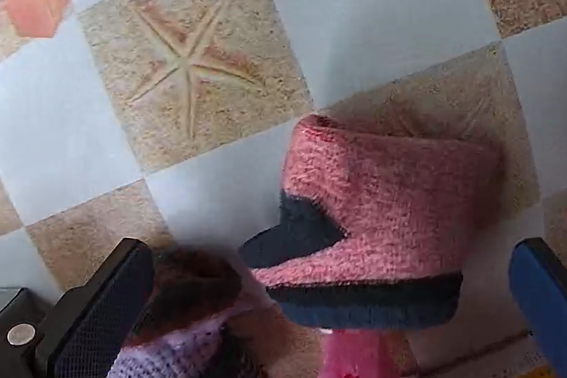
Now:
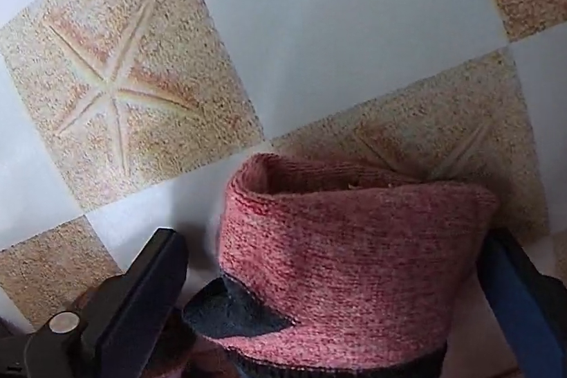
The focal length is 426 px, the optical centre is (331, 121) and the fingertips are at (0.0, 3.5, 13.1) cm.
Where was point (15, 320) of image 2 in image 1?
[47, 292]
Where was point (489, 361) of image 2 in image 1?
[498, 324]
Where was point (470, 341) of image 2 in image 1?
[478, 301]
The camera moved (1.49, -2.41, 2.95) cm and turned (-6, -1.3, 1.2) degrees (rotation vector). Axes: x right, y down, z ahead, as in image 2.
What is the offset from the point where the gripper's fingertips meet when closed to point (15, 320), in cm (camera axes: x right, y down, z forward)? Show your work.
Match in image 1: (47, 292)
Lens distortion: too large to triangulate
Depth by eye ≈ 13.9 cm
Right of the camera ≈ -14.5 cm
Down from the camera ≈ 9.1 cm
Offset = (right, down, depth) - fingertips = (-14.5, 9.1, 13.9) - (0.0, 3.5, 13.1) = (-14.5, 5.6, 0.8) cm
Between the fingers? no
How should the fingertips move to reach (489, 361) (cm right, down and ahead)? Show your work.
Match in image 1: (498, 324)
Lens distortion: too large to triangulate
Depth by eye ≈ 14.2 cm
Right of the camera ≈ 6.3 cm
Down from the camera ≈ 9.5 cm
Offset = (right, down, depth) - fingertips = (6.3, 9.5, 14.2) - (0.0, 3.5, 13.1) = (6.3, 6.0, 1.1) cm
Between the fingers? no
